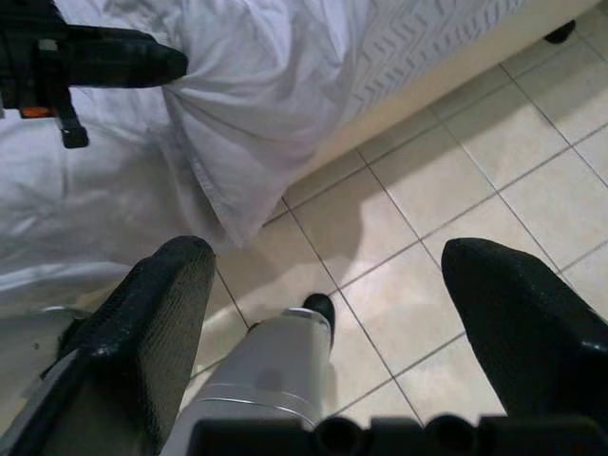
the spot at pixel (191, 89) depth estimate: 268 mm
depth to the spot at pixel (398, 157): 764 mm
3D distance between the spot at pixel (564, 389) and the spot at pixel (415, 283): 687 mm
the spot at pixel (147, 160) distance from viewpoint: 325 mm
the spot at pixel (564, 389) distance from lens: 62 mm
